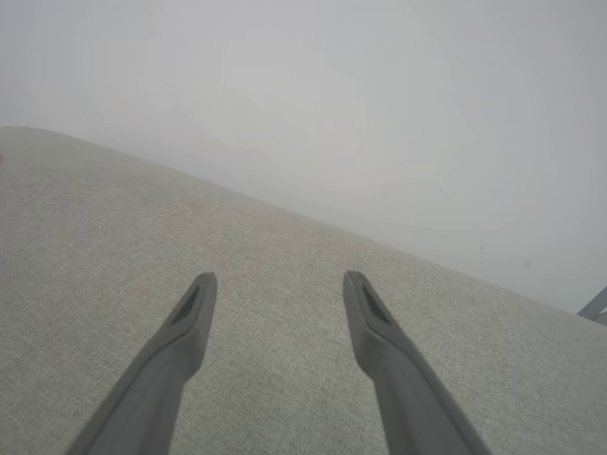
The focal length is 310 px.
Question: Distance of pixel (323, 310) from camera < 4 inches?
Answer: No.

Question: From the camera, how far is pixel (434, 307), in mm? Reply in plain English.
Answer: Looking through the camera, pixel (434, 307) is about 284 millimeters away.

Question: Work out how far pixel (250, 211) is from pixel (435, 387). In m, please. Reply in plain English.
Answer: The real-world distance between pixel (250, 211) and pixel (435, 387) is approximately 0.306 meters.

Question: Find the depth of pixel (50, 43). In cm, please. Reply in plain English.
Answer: Pixel (50, 43) sits 54.9 centimeters from the camera.

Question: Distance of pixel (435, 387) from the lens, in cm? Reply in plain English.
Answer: Pixel (435, 387) appears at a camera distance of 6.6 centimeters.

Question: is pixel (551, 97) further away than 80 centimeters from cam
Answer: No.

